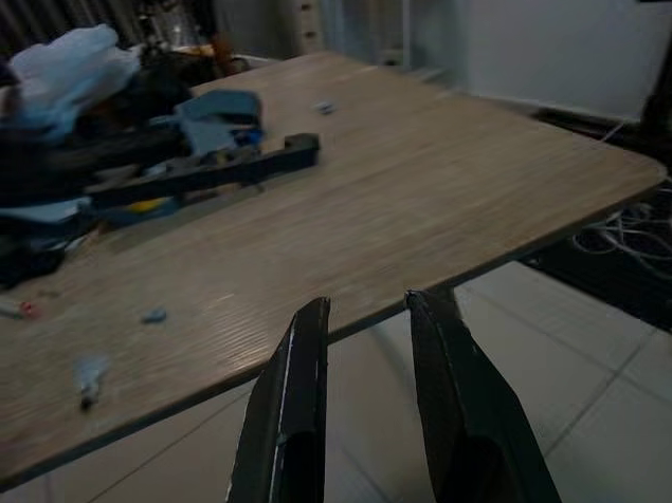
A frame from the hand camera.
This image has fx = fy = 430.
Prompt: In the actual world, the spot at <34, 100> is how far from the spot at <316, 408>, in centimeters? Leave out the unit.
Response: 49.2

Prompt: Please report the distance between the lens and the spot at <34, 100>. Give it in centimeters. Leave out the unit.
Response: 42.1

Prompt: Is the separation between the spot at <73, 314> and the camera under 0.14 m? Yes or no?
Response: no

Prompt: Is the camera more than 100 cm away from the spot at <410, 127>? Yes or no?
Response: no

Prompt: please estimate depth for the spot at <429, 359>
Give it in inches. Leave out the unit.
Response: 3.4

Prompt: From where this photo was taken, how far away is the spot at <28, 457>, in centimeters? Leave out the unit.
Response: 19.4

